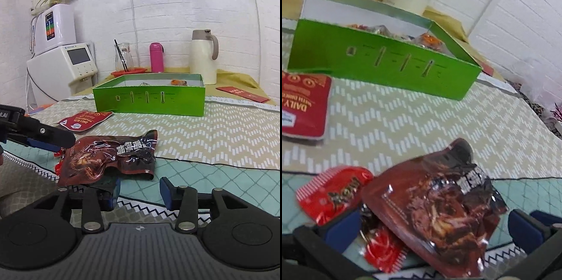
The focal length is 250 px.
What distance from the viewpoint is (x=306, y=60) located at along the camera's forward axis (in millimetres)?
260

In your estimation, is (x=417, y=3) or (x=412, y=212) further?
(x=417, y=3)

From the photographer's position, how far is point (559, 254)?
2.62 inches

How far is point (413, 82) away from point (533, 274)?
315mm

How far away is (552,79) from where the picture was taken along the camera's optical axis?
1.237 metres

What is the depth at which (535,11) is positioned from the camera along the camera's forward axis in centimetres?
88.2

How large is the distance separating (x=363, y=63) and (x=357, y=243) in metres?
0.218

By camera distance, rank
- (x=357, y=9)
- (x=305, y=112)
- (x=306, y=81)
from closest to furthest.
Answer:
(x=305, y=112), (x=306, y=81), (x=357, y=9)

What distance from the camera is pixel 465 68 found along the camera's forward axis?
35.6 cm

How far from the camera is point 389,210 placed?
168 mm

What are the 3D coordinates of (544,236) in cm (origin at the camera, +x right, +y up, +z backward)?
(5.3, -4.2, -9.2)

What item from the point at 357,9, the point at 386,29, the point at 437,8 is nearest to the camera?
the point at 386,29

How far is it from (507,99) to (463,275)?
47.9 centimetres

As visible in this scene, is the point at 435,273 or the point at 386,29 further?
the point at 386,29

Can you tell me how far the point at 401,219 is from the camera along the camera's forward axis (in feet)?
0.549

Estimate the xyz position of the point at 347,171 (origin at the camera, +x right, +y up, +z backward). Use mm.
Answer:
(-61, -25, -192)

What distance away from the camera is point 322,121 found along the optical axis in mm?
219

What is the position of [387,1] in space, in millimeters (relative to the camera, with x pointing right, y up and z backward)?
(-109, 410, -638)

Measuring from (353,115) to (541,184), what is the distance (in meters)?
0.288

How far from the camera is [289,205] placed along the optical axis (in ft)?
0.505

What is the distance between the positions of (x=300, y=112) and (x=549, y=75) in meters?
1.332

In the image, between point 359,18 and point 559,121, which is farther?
point 559,121

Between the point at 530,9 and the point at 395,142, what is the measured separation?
964 millimetres
